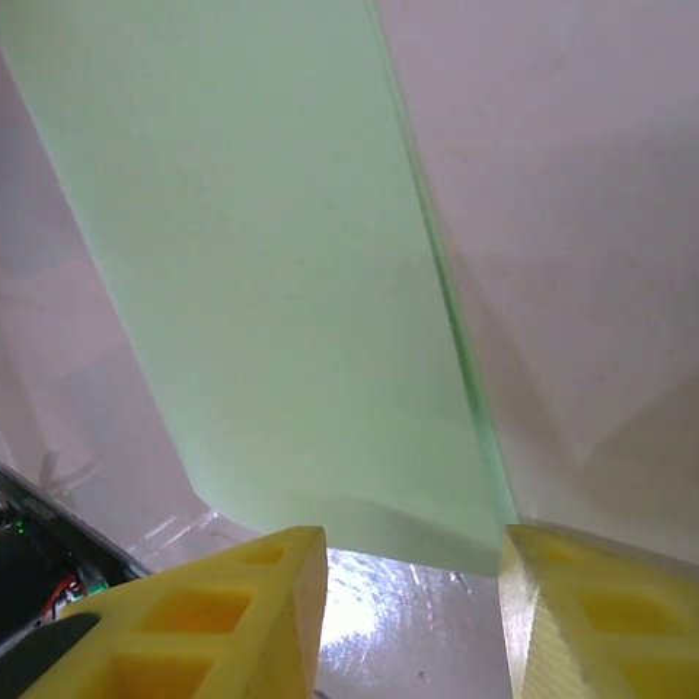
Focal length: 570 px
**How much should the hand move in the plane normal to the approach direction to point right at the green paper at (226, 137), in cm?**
Move the gripper 3 cm left and 6 cm up.

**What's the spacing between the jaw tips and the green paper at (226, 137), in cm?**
Looks like 8 cm.

